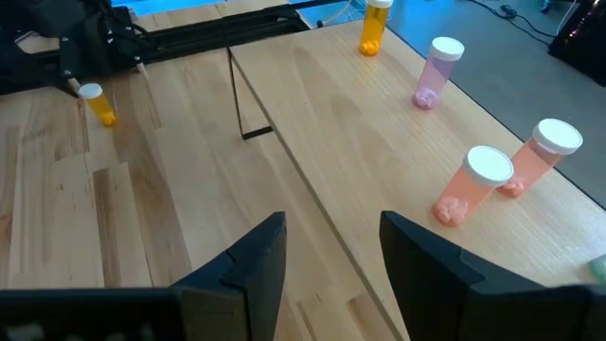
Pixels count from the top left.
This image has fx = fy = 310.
**Question:** I'd like to know the width of the pink-purple bottle seen at (447, 46). I need it in mm.
**Answer:** 22 mm

**Question:** Of the pink-purple bottle seen at (447, 46) and the round white cap seen at (556, 135), which one is farther from the camera?
**Answer:** The pink-purple bottle

**Question:** Okay, and how long is the pink-purple bottle seen at (447, 46), in mm?
**Answer:** 65 mm

**Question:** Please estimate how far the pink-purple bottle seen at (447, 46) lies from the pink bottle seen at (485, 171). I need it in mm.
**Answer:** 130 mm

